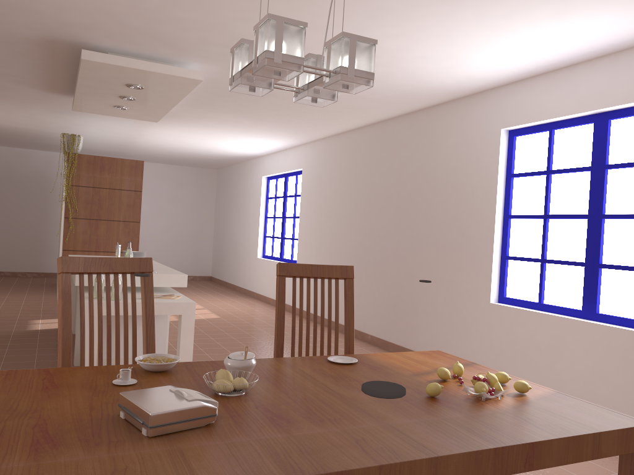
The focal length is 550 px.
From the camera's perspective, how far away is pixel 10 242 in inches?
418

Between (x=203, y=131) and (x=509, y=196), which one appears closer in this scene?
(x=509, y=196)

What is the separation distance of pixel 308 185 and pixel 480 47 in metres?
4.42

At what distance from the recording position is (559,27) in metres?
3.25

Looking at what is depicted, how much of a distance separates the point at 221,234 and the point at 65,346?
10.1 metres

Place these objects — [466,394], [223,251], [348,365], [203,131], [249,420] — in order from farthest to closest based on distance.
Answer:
1. [223,251]
2. [203,131]
3. [348,365]
4. [466,394]
5. [249,420]

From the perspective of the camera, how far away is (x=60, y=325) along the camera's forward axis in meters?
1.79

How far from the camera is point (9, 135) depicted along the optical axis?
8969 mm

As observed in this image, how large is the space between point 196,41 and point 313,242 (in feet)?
13.4

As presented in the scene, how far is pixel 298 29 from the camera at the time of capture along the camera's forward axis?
1.33 meters

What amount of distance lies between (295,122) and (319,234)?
164 centimetres

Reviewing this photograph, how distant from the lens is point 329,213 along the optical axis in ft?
23.7

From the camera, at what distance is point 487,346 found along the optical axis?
4512mm

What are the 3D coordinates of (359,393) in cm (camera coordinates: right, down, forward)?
(12, 45, 157)

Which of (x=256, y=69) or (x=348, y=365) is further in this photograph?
(x=348, y=365)

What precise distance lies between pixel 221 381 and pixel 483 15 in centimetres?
265

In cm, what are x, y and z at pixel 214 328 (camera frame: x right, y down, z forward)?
(-121, 108, 651)

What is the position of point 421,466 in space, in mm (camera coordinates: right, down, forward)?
(215, 470, 1126)

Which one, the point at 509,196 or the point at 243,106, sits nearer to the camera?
the point at 509,196

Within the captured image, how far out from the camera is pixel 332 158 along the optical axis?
7220 millimetres

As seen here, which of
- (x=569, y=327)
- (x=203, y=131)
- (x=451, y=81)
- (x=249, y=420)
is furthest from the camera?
(x=203, y=131)

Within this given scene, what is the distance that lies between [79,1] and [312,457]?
10.6 feet

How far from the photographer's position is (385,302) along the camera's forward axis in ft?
19.4
